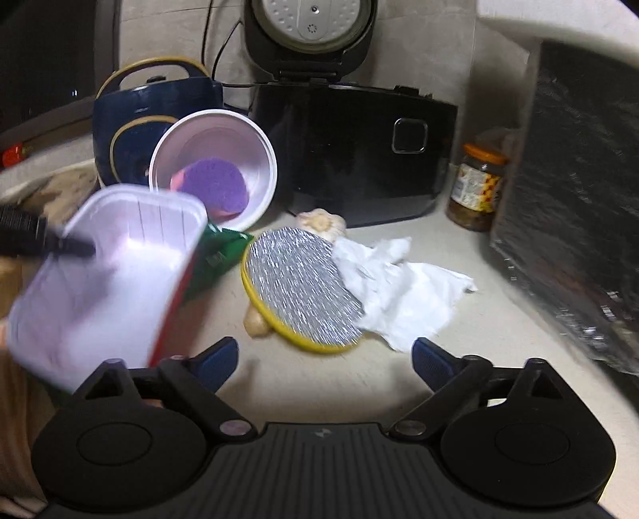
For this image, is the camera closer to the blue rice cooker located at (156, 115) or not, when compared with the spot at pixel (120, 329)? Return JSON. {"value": false}
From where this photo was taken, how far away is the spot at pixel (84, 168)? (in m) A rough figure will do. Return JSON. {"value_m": 0.39}
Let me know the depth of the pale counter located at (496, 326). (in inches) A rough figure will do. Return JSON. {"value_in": 9}
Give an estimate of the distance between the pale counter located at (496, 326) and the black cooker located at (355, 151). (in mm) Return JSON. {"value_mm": 225}
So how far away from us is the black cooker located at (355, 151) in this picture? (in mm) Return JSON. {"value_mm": 293}
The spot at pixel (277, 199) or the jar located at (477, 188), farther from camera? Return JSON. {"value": "spot at pixel (277, 199)"}
